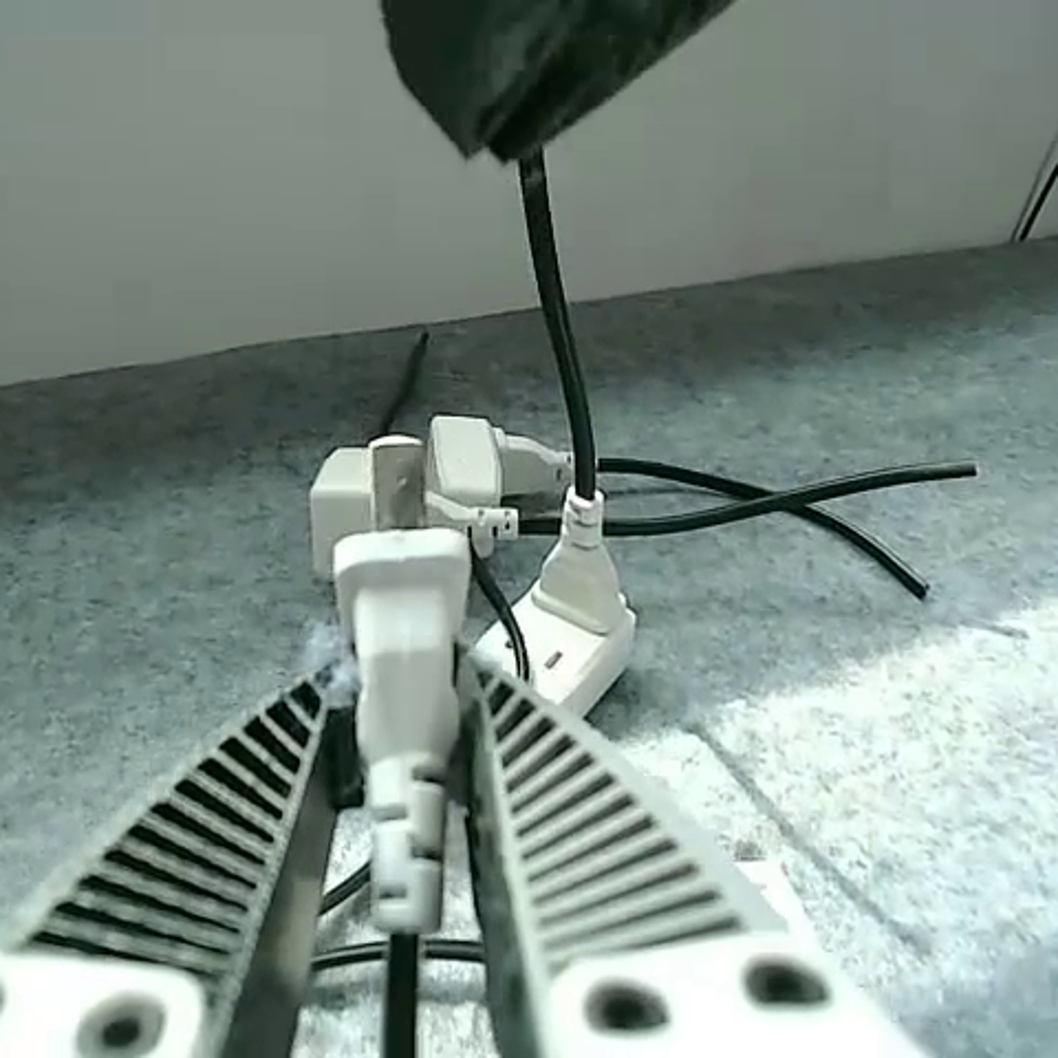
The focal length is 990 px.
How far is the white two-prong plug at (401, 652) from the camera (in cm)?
12.3
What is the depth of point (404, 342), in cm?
45.3
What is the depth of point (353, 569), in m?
0.125
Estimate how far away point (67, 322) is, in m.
0.403
